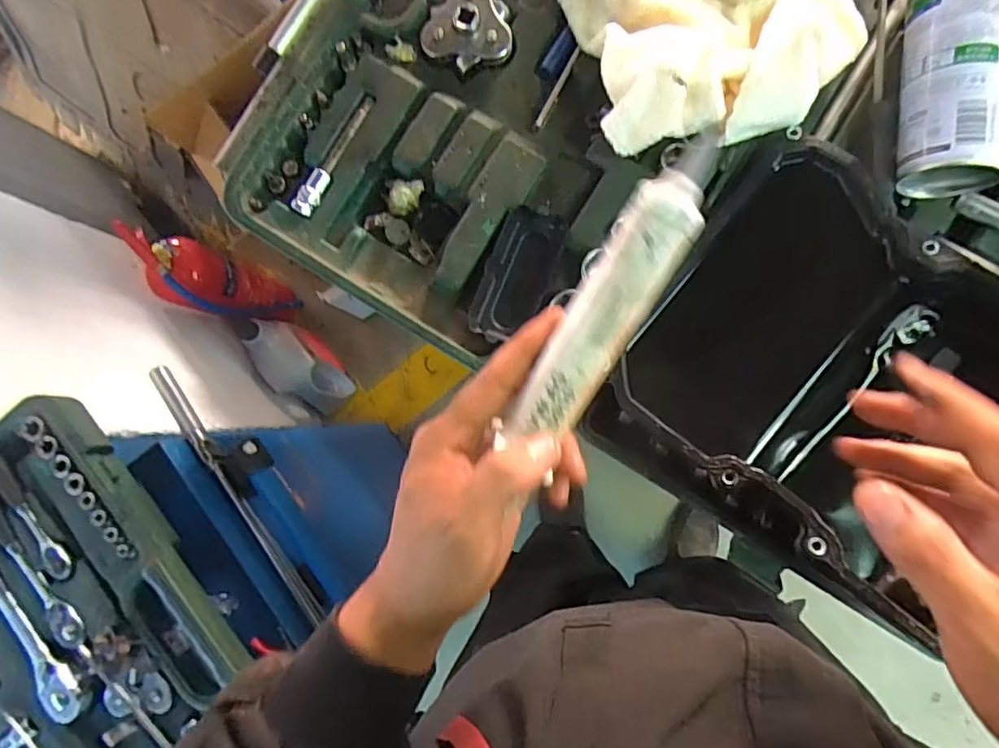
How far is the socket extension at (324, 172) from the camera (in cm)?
49.7
